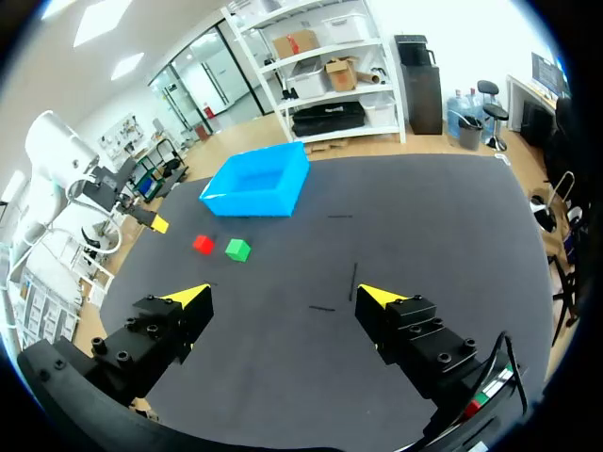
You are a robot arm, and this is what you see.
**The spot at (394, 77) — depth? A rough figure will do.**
The estimated depth of the spot at (394, 77) from the camera is 44 inches.

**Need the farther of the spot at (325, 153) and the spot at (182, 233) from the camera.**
Checking the spot at (325, 153) against the spot at (182, 233), the farther from the camera turns out to be the spot at (325, 153).

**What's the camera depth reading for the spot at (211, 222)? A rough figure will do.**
The estimated depth of the spot at (211, 222) from the camera is 19 inches.

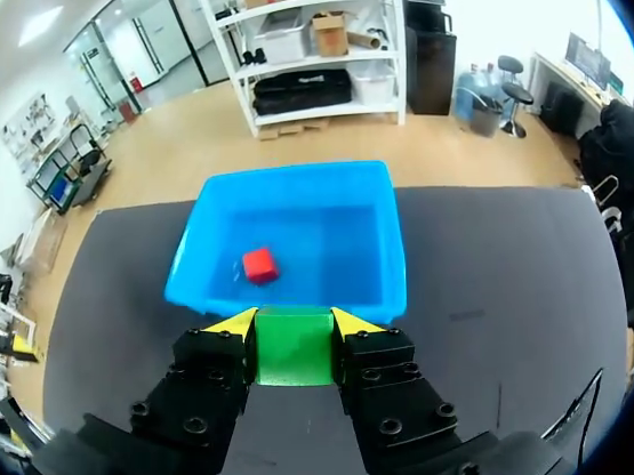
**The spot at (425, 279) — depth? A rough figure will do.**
The estimated depth of the spot at (425, 279) from the camera is 10 inches.

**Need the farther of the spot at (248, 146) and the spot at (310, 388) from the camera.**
Checking the spot at (248, 146) against the spot at (310, 388), the farther from the camera turns out to be the spot at (248, 146).

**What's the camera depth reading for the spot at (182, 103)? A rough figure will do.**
The estimated depth of the spot at (182, 103) from the camera is 101 inches.

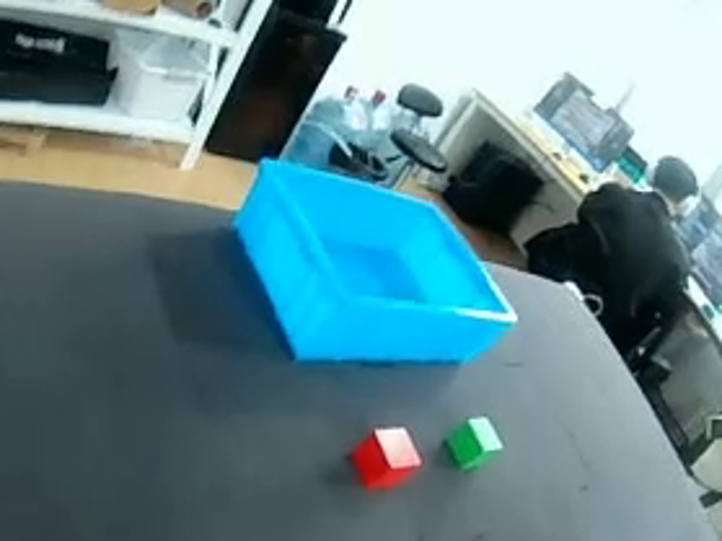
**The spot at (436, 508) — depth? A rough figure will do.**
The estimated depth of the spot at (436, 508) from the camera is 14 inches.

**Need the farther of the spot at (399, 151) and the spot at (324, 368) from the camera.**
Checking the spot at (399, 151) against the spot at (324, 368), the farther from the camera turns out to be the spot at (399, 151).

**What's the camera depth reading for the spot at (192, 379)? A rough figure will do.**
The estimated depth of the spot at (192, 379) from the camera is 13 inches.

